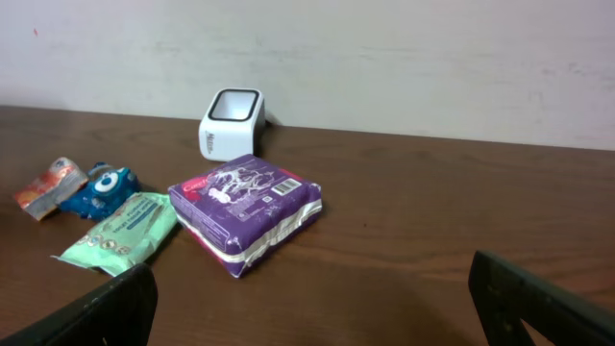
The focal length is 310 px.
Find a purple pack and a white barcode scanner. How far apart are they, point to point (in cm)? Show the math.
Purple pack: at (246, 205), depth: about 30.9 cm
White barcode scanner: at (232, 128), depth: about 46.8 cm
Gap across the image: about 11.1 cm
Depth gap = 46.8 - 30.9 = 15.9 cm
Straight-line distance = sqrt(gap across the image^2 + depth gap^2) = sqrt(11.1^2 + 15.9^2) = 19.4 cm
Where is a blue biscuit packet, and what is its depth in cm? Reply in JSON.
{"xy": [111, 186], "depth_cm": 35.1}
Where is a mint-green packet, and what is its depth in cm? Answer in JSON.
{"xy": [120, 241], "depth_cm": 30.7}
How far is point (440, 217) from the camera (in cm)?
38.4
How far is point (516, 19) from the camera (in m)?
0.47
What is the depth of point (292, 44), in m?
0.54
